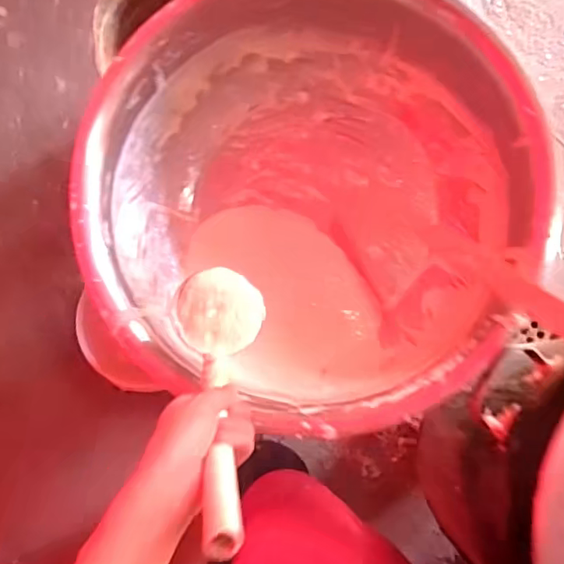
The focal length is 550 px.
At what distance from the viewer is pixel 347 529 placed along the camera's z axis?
0.695 m

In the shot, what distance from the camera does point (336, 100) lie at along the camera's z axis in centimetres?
77.7

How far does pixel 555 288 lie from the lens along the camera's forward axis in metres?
1.269

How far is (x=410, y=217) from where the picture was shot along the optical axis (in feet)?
2.402

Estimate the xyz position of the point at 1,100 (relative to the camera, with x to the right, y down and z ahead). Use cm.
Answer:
(-67.8, -44.1, 135.7)

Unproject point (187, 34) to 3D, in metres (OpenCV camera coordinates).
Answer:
(-0.112, -0.294, 0.651)

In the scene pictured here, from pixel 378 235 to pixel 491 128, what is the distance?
19.5 cm

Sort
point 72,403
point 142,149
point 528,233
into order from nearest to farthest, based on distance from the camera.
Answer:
point 528,233
point 142,149
point 72,403

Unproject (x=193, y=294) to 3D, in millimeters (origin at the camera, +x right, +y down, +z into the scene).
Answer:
(-90, 11, 575)

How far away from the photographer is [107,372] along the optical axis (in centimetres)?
103.5

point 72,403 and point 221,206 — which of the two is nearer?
point 221,206

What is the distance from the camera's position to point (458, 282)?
2.308 ft

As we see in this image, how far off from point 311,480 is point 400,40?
594mm

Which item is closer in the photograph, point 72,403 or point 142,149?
point 142,149

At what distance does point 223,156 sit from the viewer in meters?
0.770

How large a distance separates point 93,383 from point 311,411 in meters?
0.839

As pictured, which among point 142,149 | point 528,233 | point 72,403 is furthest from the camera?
point 72,403

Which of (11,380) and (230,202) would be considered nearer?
(230,202)

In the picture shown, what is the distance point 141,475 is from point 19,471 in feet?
3.498

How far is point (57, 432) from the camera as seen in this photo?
4.220 feet

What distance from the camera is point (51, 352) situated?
1316 millimetres

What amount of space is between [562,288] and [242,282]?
0.972 m

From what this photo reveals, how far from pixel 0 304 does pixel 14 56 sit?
616 millimetres
